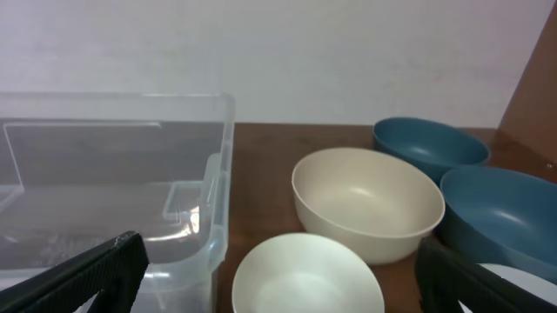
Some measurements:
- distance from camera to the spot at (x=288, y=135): 22.6 inches
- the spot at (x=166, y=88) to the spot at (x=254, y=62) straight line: 7.2 inches
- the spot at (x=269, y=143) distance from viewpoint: 21.3 inches
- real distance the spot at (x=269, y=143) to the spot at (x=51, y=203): 13.4 inches
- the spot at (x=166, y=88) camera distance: 22.0 inches
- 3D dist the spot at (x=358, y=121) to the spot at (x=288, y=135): 6.6 inches
